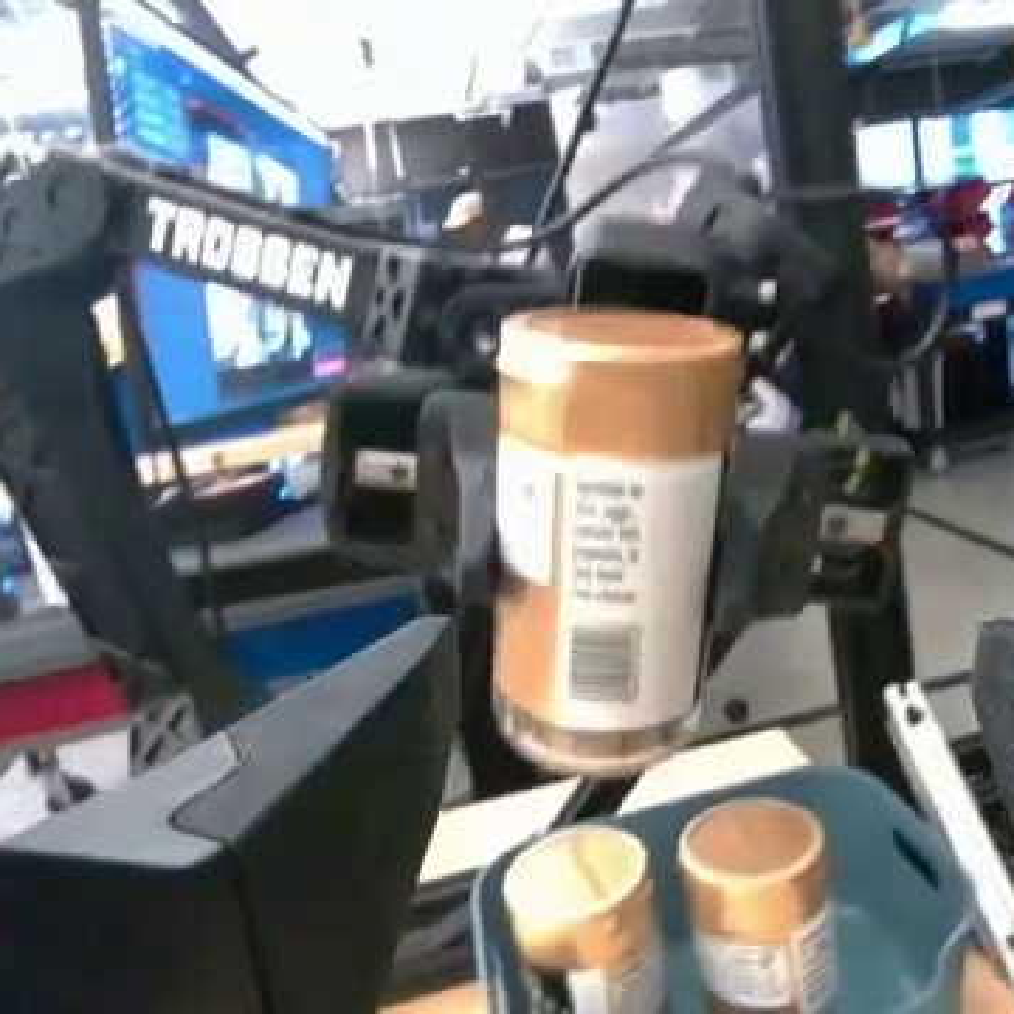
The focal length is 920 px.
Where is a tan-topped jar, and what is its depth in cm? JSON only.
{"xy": [618, 378], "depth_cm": 19.8}
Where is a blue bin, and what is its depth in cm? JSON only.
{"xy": [899, 897], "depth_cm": 44.0}
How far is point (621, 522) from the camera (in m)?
0.212
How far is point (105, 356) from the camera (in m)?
0.442
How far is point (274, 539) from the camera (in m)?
0.974
